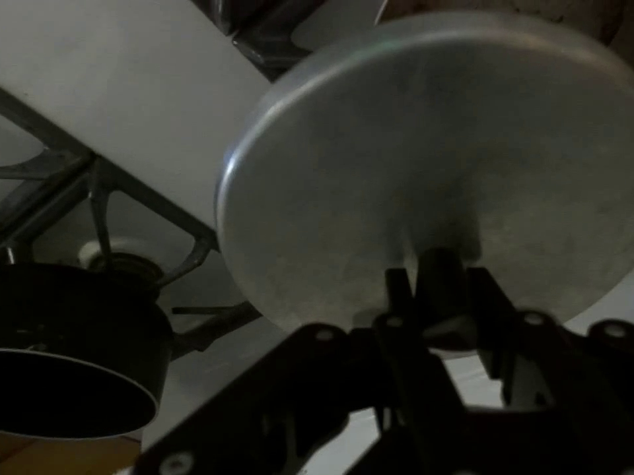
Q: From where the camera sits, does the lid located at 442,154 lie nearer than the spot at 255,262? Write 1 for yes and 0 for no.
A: 1
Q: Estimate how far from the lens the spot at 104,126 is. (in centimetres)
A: 35.2 cm
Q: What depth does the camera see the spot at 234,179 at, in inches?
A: 6.1 in
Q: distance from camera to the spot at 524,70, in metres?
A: 0.121 m
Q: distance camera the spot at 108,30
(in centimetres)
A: 30.1 cm
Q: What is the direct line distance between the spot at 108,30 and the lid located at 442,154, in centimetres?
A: 24.9 cm
